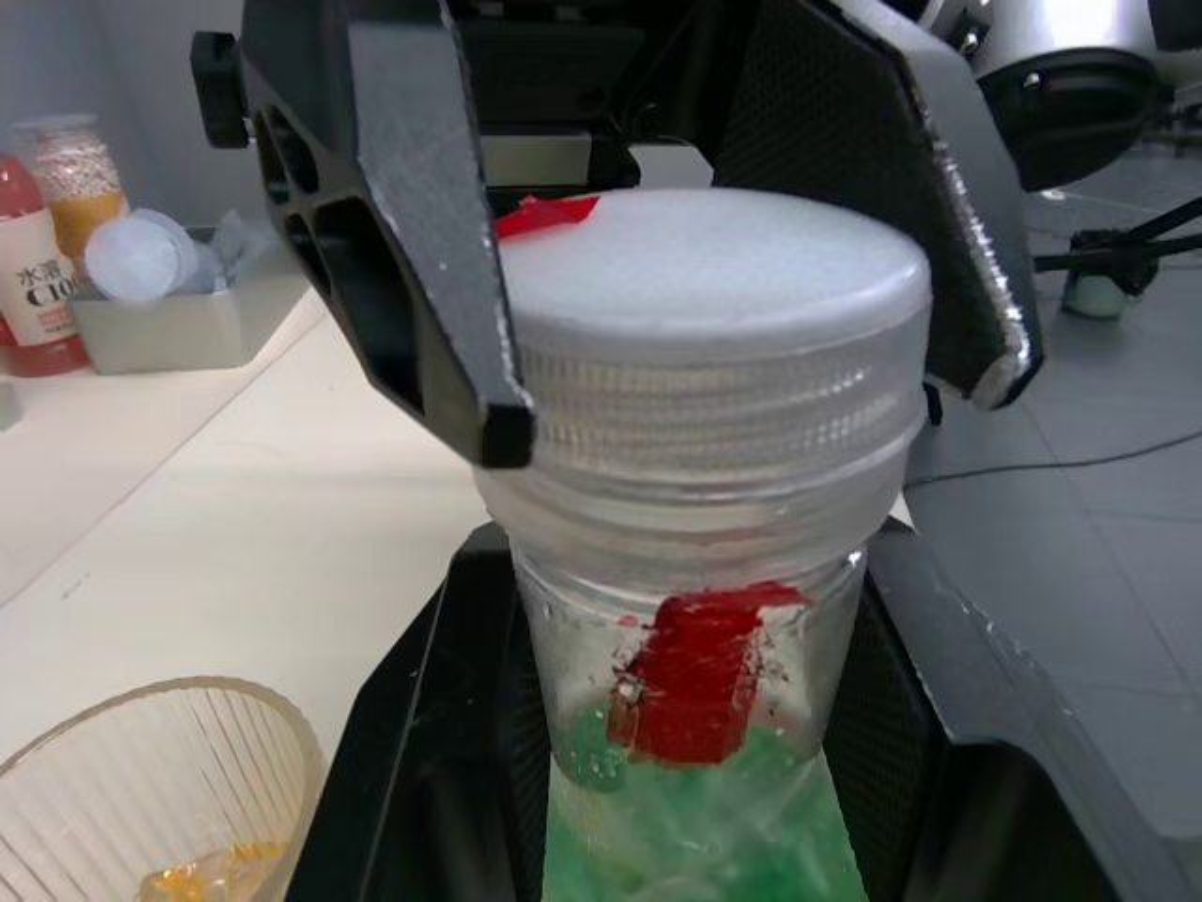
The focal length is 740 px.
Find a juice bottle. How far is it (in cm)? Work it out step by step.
Position in the image: (40, 280)
Endpoints: (22, 163), (49, 374)
Apparent size = sqrt((49 - 22)^2 + (374 - 163)^2) = 213 px
Actual size ≈ 13.4 cm
Depth = focal length * actual size / apparent size = 740 * 13.4 / 213 = 46.6 cm
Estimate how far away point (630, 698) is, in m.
0.062
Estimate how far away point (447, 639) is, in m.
0.062
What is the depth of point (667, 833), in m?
0.071
